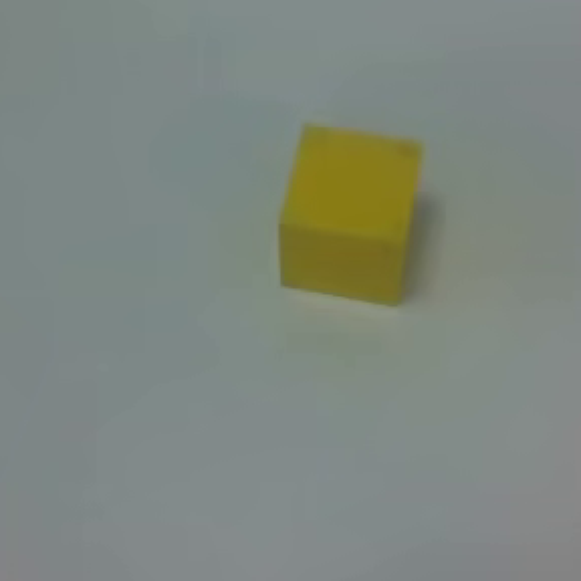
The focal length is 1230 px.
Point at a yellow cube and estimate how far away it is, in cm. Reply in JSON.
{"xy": [352, 192], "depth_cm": 39.3}
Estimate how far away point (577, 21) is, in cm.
48.5
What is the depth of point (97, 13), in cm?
50.1
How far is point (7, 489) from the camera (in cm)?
37.4
